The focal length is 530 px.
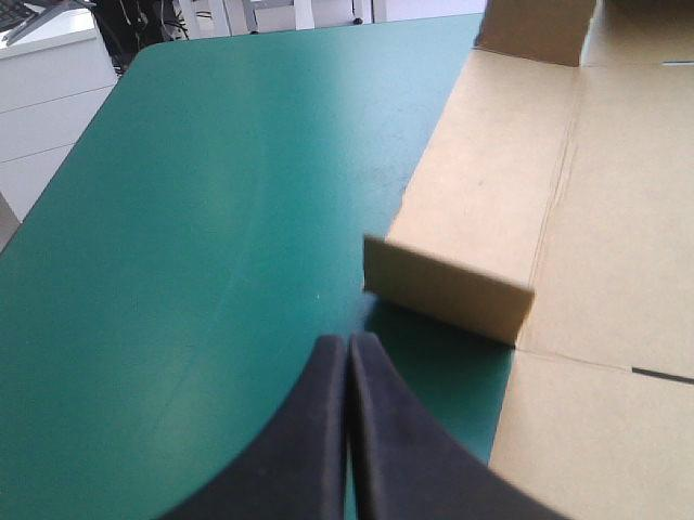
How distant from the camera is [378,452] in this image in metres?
0.073

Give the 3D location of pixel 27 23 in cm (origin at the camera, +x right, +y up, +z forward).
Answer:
(-81.9, 54.8, 140.9)

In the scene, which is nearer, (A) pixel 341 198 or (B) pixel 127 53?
(A) pixel 341 198

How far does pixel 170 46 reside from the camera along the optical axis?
0.729 m

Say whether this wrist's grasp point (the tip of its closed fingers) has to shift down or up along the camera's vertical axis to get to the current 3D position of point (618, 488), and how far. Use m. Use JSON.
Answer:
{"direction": "down", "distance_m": 0.090}

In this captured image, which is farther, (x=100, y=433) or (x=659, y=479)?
(x=100, y=433)

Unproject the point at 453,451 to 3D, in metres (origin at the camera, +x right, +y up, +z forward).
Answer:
(0.015, -0.030, 0.073)

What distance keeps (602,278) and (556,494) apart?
151 mm

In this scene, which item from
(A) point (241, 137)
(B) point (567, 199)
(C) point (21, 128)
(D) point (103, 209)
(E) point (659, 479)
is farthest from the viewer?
(C) point (21, 128)

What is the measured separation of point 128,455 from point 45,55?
1415 mm

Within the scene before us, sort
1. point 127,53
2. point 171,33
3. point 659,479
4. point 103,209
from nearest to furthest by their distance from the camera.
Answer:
point 659,479
point 103,209
point 127,53
point 171,33

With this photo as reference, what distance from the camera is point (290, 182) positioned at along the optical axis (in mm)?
468

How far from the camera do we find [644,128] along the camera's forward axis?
0.465 metres

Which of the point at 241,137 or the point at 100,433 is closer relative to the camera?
the point at 100,433

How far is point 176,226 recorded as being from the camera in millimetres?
437

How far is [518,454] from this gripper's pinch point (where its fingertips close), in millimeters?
194

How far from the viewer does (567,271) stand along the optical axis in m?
0.361

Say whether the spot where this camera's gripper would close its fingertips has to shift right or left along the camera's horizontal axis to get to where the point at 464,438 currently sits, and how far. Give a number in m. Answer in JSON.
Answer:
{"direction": "right", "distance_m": 0.062}

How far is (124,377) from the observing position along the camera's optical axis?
13.04 inches

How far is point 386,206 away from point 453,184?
0.081 meters

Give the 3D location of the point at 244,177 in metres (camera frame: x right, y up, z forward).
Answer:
(-0.088, 0.051, 0.481)

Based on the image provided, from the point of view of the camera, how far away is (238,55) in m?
0.685

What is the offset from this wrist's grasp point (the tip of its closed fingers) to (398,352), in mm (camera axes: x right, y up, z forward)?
(32, -41, 205)

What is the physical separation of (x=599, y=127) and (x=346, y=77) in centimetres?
27.3

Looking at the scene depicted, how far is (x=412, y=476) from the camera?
67mm

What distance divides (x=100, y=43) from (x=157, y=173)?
1149mm

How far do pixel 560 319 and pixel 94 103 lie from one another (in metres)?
1.515
